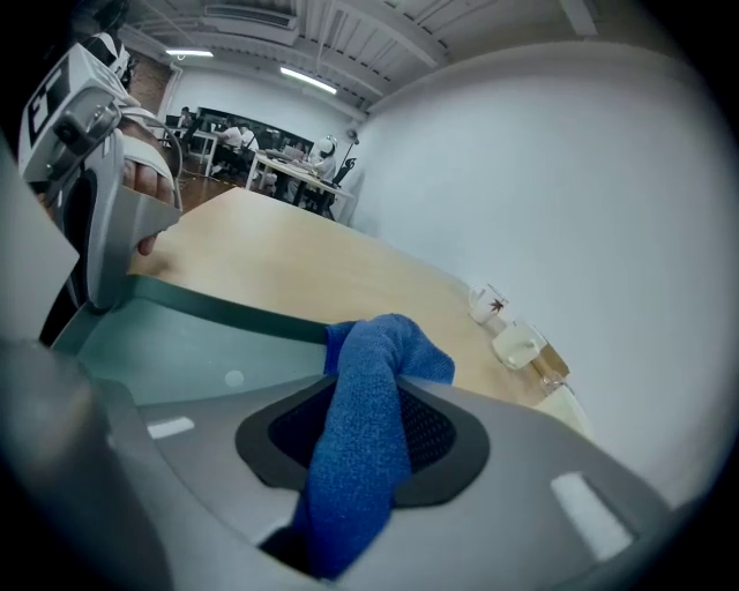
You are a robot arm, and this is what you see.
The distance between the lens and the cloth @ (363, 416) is 65 mm.
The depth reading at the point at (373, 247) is 443 mm.
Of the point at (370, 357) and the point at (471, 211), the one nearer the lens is the point at (370, 357).
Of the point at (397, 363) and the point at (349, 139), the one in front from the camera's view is the point at (397, 363).
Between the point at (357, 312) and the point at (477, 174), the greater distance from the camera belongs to the point at (477, 174).
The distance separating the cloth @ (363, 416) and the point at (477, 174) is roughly 1312 mm.
